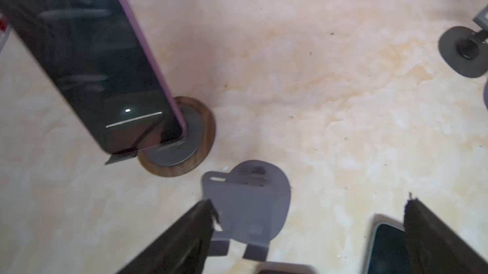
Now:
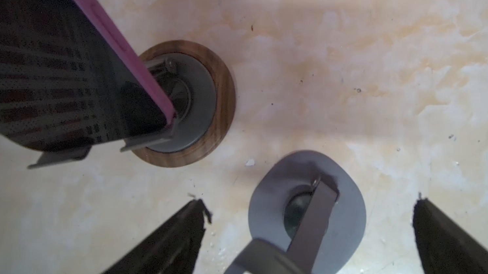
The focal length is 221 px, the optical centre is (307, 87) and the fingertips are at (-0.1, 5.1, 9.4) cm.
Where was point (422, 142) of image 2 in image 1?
[329, 143]
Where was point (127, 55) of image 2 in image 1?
[168, 91]
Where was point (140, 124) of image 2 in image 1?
[166, 136]
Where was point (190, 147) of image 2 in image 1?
[186, 160]
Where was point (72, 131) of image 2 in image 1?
[129, 142]
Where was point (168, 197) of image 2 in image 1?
[168, 198]
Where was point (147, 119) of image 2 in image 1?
[171, 132]
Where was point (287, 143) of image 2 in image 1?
[248, 153]
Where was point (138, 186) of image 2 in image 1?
[148, 193]
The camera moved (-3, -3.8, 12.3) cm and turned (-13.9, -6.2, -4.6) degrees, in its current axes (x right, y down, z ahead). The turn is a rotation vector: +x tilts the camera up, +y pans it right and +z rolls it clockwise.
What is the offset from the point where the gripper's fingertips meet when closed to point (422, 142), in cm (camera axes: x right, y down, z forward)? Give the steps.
In image 1: (329, 143)
Lens distortion: small
With the camera's turn undone = (329, 143) rotated by (13.9, 6.2, 4.6) degrees = (350, 91)
Disparity in x = 350 − 422 = -72 px
Pixels from centre = 350 − 307 = 43 px
Depth = (focal length × move right − pixels from centre × move ahead) ÷ disparity = (221 × (-3) − 43 × 12.3) ÷ (-72) = (-663 − 528.9) ÷ (-72) = -1191.9 ÷ (-72) = 16.6 cm
Right of the camera ≈ 8.6 cm
Down from the camera ≈ 3.8 cm
Offset = (right, down, depth) − fingertips = (8.6, 3.8, 16.6) − (-0.1, 5.1, 9.4) = (8.7, -1.3, 7.2) cm
Between the fingers? no
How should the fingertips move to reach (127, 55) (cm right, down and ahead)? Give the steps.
In image 1: (168, 91)
Lens distortion: small
With the camera's turn undone = (168, 91) rotated by (13.9, 6.2, 4.6) degrees = (198, 28)
Disparity in x = 198 − 127 = 71 px
Pixels from centre = 198 − 307 = -109 px
Depth = (focal length × move right − pixels from centre × move ahead) ÷ disparity = (221 × (-3) − (-109) × 12.3) ÷ 71 = (-663 − (-1340.7)) ÷ 71 = 677.7 ÷ 71 = 9.5 cm
Right of the camera = (x − centre x) × depth ÷ focal length = (127 − 307) × 9.5 ÷ 221 = -7.7 cm
Down from the camera = (y − centre y) × depth ÷ focal length = (55 − 87) × 9.5 ÷ 221 = -1.4 cm
Offset = (right, down, depth) − fingertips = (-7.7, -1.4, 9.5) − (-0.1, 5.1, 9.4) = (-7.6, -6.5, 0.1) cm
Between the fingers? no
